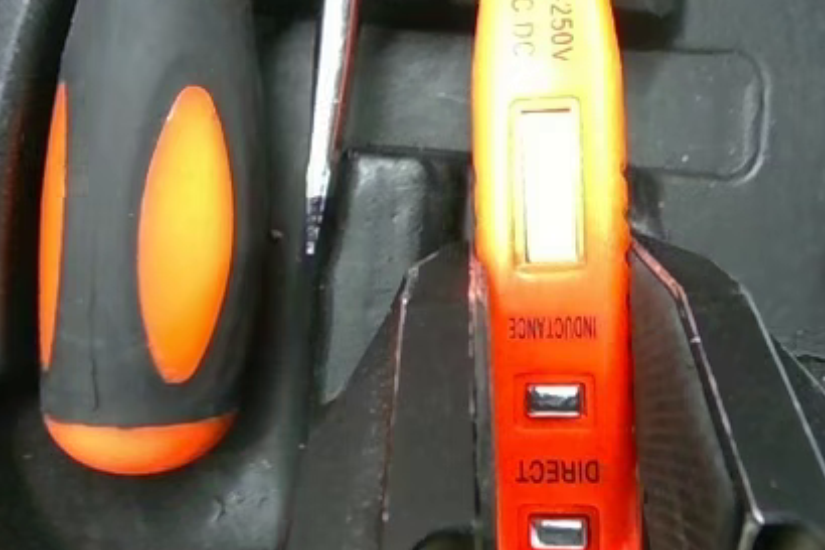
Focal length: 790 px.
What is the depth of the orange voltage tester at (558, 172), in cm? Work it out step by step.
True size ≈ 1.8 cm
Opposite edges: (473, 176), (626, 170)
Apparent size = sqrt((626 - 473)^2 + (176 - 170)^2) = 153 px
Depth = focal length * true size / apparent size = 790 * 1.8 / 153 = 9.3 cm
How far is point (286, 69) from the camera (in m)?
0.108
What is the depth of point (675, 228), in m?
0.114
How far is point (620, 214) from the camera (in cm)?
9.4
